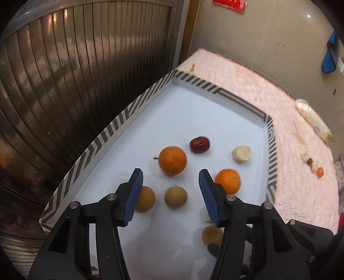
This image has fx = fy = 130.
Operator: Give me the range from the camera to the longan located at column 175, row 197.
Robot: Roughly 12.5 centimeters.
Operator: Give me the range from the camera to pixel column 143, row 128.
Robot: Roughly 18.7 centimeters.
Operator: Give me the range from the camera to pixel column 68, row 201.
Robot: Roughly 10.8 centimeters.
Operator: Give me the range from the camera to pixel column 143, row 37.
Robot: Roughly 31.7 centimeters.
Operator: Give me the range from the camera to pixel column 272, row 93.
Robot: Roughly 37.3 centimeters.
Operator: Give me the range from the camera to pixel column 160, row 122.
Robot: Roughly 19.8 centimeters.
